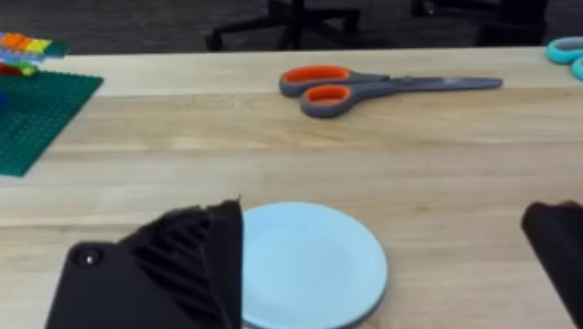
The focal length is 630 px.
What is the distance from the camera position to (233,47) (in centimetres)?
260.8

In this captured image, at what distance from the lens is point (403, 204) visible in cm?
46.5

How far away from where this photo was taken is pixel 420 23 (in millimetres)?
2887

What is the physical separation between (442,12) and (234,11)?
0.959 metres

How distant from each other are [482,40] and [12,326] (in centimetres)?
144.8

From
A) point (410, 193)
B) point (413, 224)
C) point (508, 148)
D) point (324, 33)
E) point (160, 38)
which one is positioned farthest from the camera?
point (160, 38)

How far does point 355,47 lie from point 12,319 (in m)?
2.267

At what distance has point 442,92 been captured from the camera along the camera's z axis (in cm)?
60.3

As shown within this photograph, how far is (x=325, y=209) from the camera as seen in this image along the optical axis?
0.444 m

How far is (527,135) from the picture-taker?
1.790ft

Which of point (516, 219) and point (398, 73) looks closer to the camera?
point (516, 219)

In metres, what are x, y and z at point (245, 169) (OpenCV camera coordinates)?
(-0.037, 0.004, 0.495)

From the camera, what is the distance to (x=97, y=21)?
284.7cm

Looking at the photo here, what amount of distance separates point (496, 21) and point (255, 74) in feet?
3.670

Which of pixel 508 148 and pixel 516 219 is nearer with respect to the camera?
pixel 516 219

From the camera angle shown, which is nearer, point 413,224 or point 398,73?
point 413,224

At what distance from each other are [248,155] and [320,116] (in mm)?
84

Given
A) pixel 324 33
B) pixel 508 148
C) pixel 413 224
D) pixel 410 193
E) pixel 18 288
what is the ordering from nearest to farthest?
pixel 18 288 < pixel 413 224 < pixel 410 193 < pixel 508 148 < pixel 324 33

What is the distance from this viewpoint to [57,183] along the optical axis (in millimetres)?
472

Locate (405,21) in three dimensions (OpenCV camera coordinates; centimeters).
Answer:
(50.8, -64.4, 288.3)

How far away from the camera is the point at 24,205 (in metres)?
0.450

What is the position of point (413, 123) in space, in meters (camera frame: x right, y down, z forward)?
(0.106, -0.036, 0.556)

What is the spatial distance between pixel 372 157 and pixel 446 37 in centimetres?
240.3
